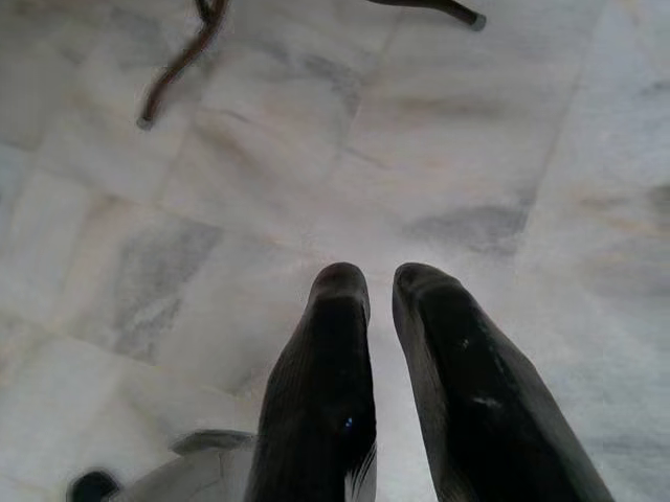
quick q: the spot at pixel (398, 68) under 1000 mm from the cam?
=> yes
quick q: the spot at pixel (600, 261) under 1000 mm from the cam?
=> yes
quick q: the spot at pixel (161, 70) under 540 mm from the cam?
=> no
